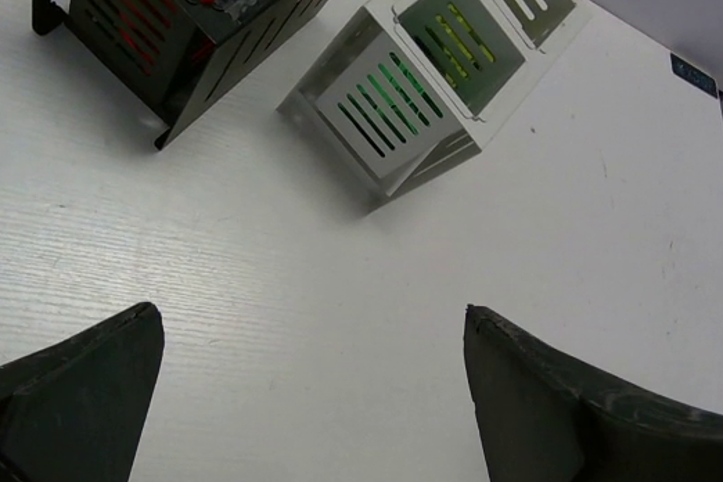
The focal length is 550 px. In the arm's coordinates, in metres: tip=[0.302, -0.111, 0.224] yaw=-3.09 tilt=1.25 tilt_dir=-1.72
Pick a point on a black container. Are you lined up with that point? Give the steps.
Black container: at (179, 50)
Where the gripper would land if lowered straight down: (145, 376)
Gap right in the image ≈ -0.019 m, ignoring height (the point only appears right of the landing spot because of the viewpoint)
Gap up in the image ≈ 0.158 m
Image right, in the arm's axes = (cos(yaw), sin(yaw)) = (cos(-3.09), sin(-3.09)) = (-0.999, -0.052)
Image up, in the arm's axes = (-sin(yaw), cos(yaw)) = (0.052, -0.999)
Move = gap right × image right + gap up × image up = -0.019 × (-0.999, -0.052) + 0.158 × (0.052, -0.999) = (0.027, -0.157) m
Goal = tip + move = (0.302, -0.111) + (0.027, -0.157) = (0.329, -0.268) m
Distance to move = √(0.027² + (-0.157)²) = 0.159 m
Lined up (within 0.02 m)? 0.159 ≥ 0.02, so no
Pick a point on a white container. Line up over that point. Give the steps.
White container: at (400, 83)
Where the gripper would land if lowered straight down: (145, 376)
Gap right in the image ≈ 0.112 m
Gap up in the image ≈ 0.173 m
Image right, in the arm's axes = (cos(yaw), sin(yaw)) = (cos(-3.09), sin(-3.09)) = (-0.999, -0.052)
Image up, in the arm's axes = (-sin(yaw), cos(yaw)) = (0.052, -0.999)
Move = gap right × image right + gap up × image up = 0.112 × (-0.999, -0.052) + 0.173 × (0.052, -0.999) = (-0.103, -0.179) m
Goal = tip + move = (0.302, -0.111) + (-0.103, -0.179) = (0.199, -0.290) m
Distance to move = √((-0.103)² + (-0.179)²) = 0.207 m
Lined up before moving (within 0.02 m)? 0.207 ≥ 0.02, so no
